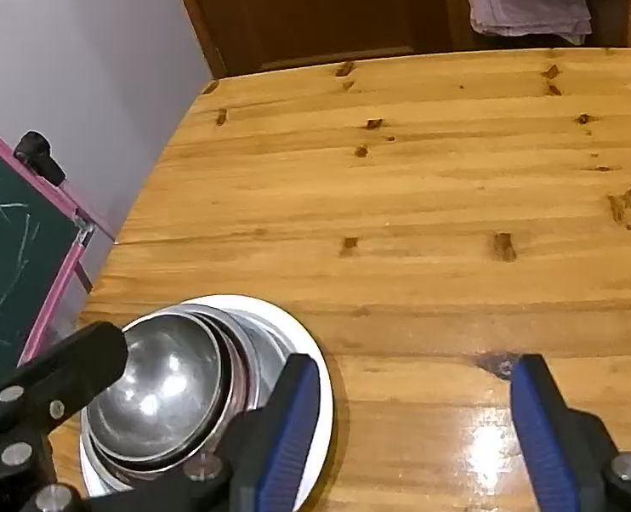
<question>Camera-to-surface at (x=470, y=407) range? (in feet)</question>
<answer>1.1 ft</answer>
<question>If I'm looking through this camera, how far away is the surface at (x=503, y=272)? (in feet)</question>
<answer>1.3 ft</answer>
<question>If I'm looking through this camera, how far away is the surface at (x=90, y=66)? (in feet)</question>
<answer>4.0 ft</answer>
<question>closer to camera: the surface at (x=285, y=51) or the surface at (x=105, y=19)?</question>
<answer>The surface at (x=105, y=19)</answer>
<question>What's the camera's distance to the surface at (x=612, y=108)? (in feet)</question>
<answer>1.6 ft</answer>
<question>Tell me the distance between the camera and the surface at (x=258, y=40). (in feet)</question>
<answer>5.5 ft</answer>
